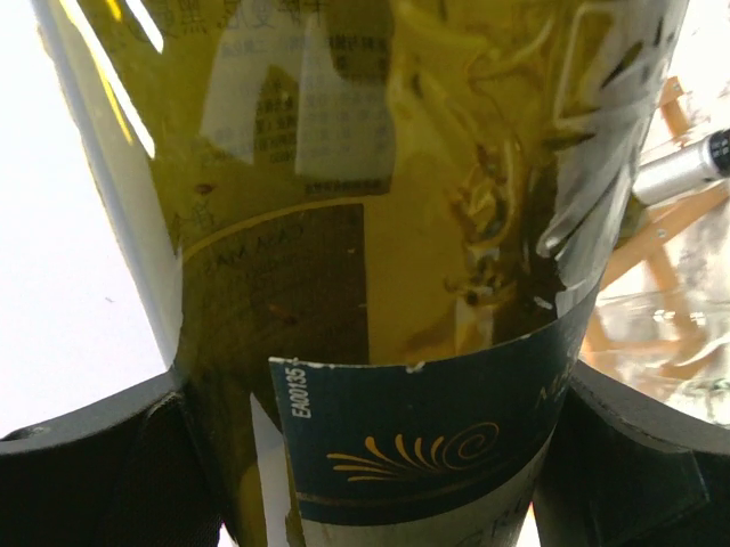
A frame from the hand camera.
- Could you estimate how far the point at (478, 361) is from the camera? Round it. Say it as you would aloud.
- six centimetres
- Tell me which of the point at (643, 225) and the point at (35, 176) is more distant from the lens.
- the point at (35, 176)
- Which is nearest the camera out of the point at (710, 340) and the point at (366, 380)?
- the point at (366, 380)
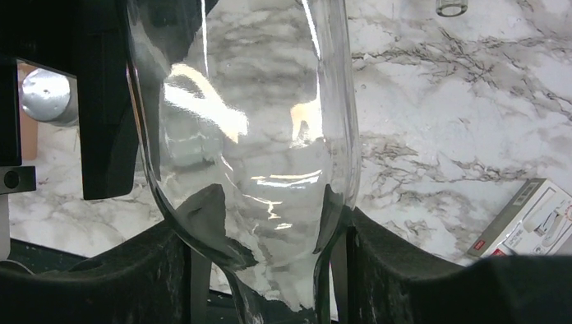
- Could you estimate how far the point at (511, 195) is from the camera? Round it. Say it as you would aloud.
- forty centimetres
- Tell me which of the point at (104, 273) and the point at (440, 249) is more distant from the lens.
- the point at (440, 249)
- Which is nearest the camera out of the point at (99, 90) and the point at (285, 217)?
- the point at (285, 217)
